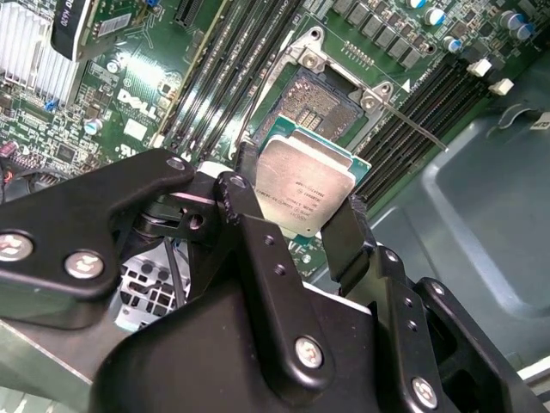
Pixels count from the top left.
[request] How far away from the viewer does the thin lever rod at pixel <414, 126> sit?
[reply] 22.5 centimeters.
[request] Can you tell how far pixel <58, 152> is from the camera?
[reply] 24.2 centimeters.
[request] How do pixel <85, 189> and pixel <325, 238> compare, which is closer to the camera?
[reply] Pixel <85, 189>.
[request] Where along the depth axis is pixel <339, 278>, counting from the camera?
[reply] 13.3 centimeters.
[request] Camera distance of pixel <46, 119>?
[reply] 22.8 centimeters.
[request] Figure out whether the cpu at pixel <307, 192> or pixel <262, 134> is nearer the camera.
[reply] The cpu at pixel <307, 192>.
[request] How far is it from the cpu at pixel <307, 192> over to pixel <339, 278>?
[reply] 3.9 centimeters.
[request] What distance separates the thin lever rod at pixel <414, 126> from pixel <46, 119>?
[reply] 24.7 centimeters.
